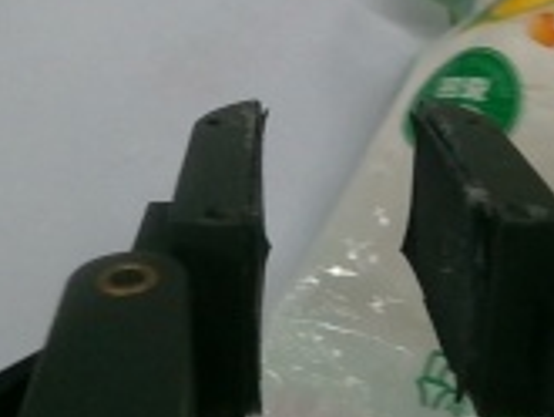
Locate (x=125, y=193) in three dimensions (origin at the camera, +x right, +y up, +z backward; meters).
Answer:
(-0.039, 0.004, -0.190)

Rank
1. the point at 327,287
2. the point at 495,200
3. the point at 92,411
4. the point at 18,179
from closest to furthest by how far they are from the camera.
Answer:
the point at 92,411 → the point at 495,200 → the point at 327,287 → the point at 18,179

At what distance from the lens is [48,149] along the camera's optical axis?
200 millimetres

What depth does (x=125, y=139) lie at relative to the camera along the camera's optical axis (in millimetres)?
197

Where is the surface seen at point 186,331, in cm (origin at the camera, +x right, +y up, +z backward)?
(-0.8, -1.1, -6.6)

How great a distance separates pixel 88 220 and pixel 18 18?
0.249 feet

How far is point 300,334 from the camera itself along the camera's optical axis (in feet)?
0.54

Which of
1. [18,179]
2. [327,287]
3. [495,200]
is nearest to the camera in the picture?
[495,200]

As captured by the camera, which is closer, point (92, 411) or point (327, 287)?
point (92, 411)

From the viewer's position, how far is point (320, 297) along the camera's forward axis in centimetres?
16.8

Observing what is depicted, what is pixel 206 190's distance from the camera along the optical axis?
0.270ft

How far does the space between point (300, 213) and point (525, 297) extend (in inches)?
4.18

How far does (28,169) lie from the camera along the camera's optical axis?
19.8 centimetres

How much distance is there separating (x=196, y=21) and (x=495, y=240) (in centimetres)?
15.4

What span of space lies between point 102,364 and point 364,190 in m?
0.12

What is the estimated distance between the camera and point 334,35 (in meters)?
0.20

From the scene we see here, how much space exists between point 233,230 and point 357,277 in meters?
0.10

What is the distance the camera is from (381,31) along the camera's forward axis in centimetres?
19.9

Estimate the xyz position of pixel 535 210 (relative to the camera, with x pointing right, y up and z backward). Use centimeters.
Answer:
(2.7, 0.0, -7.5)

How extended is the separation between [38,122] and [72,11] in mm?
39

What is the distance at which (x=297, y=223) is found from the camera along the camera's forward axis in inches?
7.06

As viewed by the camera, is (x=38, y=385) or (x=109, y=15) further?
(x=109, y=15)

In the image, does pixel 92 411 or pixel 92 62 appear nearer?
pixel 92 411
